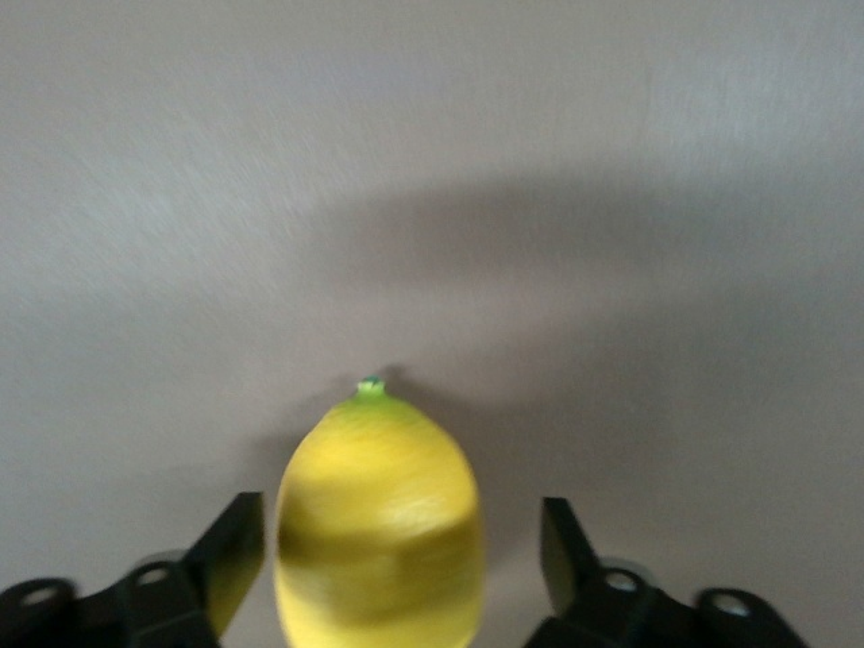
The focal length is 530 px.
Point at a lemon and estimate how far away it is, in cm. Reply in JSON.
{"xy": [380, 560], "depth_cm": 13.9}
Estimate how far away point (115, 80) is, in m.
0.15
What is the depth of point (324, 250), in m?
0.17
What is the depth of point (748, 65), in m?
0.16
